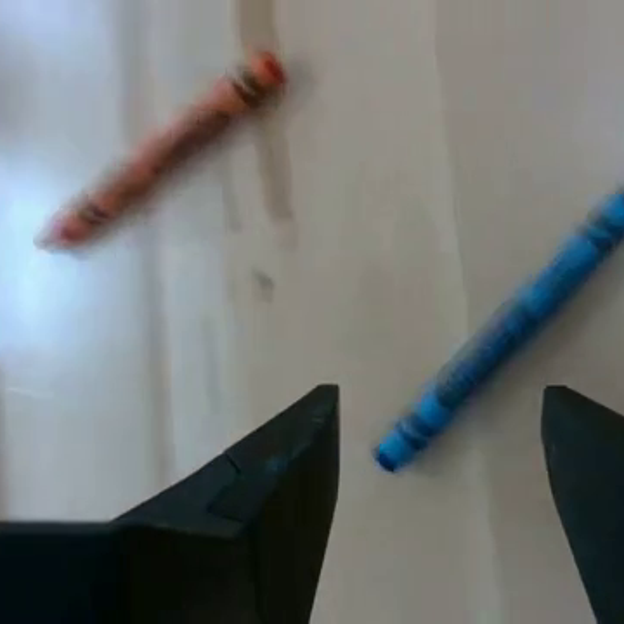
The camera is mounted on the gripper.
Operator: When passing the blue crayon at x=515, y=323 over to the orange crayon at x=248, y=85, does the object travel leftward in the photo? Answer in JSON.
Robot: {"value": "yes"}
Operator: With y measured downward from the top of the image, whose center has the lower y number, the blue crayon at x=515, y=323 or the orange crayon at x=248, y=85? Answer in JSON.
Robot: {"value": "the orange crayon"}
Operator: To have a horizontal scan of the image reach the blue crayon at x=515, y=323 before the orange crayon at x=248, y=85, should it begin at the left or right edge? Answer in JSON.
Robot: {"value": "right"}
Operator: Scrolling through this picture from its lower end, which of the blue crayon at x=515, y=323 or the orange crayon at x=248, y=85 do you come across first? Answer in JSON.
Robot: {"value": "the blue crayon"}
